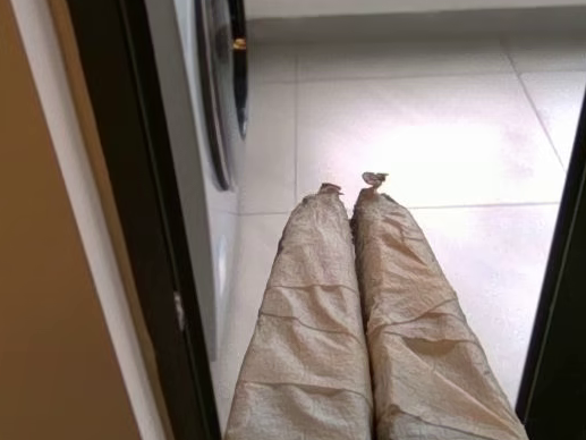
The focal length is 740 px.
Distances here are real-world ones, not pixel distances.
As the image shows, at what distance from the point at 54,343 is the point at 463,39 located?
6.034 feet

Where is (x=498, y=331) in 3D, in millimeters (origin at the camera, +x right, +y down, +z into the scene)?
(363, 199, 1318)

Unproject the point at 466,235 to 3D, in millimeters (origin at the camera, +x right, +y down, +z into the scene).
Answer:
(351, 31, 1518)

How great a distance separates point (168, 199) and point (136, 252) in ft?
0.196

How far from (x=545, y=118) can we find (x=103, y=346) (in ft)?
4.937

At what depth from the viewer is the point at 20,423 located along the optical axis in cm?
66.6

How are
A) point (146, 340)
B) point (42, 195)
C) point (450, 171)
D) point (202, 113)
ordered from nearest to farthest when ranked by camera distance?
1. point (42, 195)
2. point (146, 340)
3. point (202, 113)
4. point (450, 171)

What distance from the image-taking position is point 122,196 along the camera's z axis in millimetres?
618

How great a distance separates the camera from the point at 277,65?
2.135m

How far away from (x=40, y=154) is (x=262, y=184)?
1210 mm

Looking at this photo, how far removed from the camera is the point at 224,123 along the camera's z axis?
3.699 ft

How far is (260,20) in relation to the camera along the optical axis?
222.7 centimetres

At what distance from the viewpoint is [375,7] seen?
7.234ft

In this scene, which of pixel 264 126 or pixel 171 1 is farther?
pixel 264 126

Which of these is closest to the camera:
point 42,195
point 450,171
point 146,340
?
point 42,195

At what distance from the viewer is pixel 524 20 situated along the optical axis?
2.222 meters

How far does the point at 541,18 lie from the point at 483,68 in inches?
12.60

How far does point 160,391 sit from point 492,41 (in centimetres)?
171.4

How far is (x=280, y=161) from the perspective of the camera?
5.785 feet

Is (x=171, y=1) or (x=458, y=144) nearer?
(x=171, y=1)

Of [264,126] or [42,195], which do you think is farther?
[264,126]

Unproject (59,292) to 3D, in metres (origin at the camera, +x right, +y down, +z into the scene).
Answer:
(-0.180, 0.055, 0.566)

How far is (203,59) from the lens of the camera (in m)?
0.993
